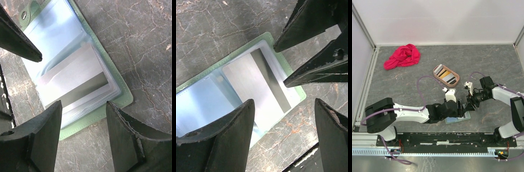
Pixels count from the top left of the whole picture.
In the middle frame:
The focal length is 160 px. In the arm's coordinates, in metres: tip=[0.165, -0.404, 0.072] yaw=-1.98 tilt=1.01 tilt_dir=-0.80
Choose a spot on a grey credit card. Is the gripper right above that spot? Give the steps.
Grey credit card: at (254, 81)
Spot straight below the gripper: (262, 99)
Offset right in the image ~ -0.010 m
Offset up in the image ~ 0.022 m
Image right, in the arm's axes = (cos(yaw), sin(yaw)) = (cos(-1.98), sin(-1.98)) = (-0.398, -0.917)
Image up, in the arm's axes = (-sin(yaw), cos(yaw)) = (0.917, -0.398)
Move = offset right * image right + offset up * image up = -0.010 * (-0.398, -0.917) + 0.022 * (0.917, -0.398) = (0.024, 0.000) m
Goal = tip + move = (0.165, -0.404) + (0.024, 0.000) = (0.189, -0.404) m
Distance to move = sqrt(0.024**2 + 0.000**2) = 0.024 m
Lined up (within 0.02 m)? 0.024 >= 0.02, so no
